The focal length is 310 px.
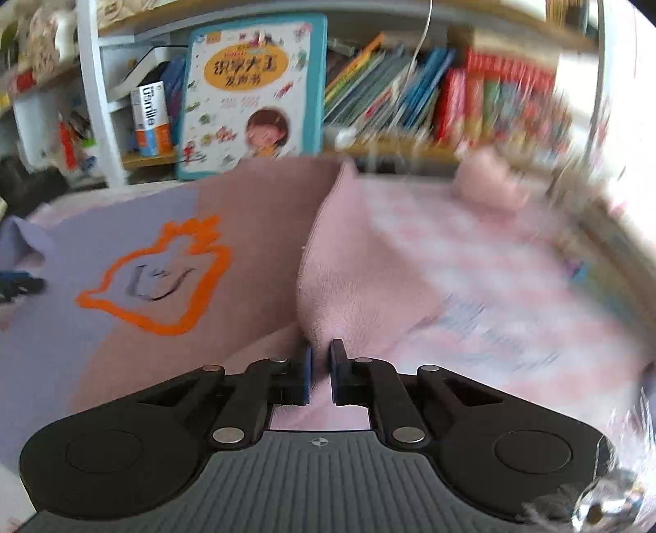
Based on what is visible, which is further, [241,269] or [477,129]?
[477,129]

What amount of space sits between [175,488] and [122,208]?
457mm

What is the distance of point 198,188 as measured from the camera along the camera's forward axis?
0.384 metres

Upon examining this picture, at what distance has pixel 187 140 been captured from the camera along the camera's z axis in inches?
17.63

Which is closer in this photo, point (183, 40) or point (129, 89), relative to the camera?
point (129, 89)

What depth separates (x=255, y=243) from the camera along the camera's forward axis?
297 mm

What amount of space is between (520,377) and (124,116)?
73.5 centimetres

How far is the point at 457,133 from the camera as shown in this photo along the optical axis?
48.1 cm

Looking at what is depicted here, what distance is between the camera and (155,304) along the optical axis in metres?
0.239

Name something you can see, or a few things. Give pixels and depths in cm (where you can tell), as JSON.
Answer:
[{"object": "pink sleeve", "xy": [349, 263]}, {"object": "pink plush toy", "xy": [488, 185], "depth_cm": 34.6}]

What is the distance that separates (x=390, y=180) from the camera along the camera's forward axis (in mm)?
442

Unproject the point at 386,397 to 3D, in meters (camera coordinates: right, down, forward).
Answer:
(0.017, 0.031, 0.071)

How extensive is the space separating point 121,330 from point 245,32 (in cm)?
46.8

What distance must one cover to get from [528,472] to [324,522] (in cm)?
3.8

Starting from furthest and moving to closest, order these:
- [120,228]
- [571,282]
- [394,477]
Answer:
[120,228]
[571,282]
[394,477]

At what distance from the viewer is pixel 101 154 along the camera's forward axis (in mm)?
459

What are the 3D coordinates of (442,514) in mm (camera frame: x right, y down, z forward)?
(19, 38, 34)

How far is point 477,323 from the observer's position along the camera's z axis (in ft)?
0.736
